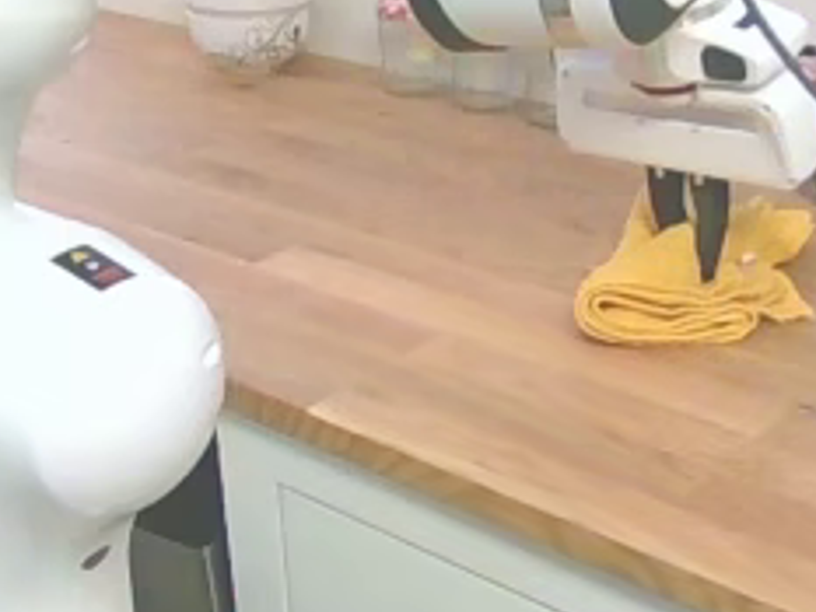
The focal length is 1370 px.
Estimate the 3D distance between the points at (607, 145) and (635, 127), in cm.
3.2
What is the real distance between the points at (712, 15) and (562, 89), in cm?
14.4
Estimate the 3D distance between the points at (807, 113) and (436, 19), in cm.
25.0
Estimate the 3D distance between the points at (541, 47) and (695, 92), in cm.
13.5
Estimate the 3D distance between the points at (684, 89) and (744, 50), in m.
0.06
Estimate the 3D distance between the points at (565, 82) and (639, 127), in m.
0.07
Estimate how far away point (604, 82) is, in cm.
96.2
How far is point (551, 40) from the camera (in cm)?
82.4
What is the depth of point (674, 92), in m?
0.92
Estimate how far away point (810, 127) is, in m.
0.90
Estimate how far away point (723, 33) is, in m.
0.88
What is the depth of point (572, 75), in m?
0.98
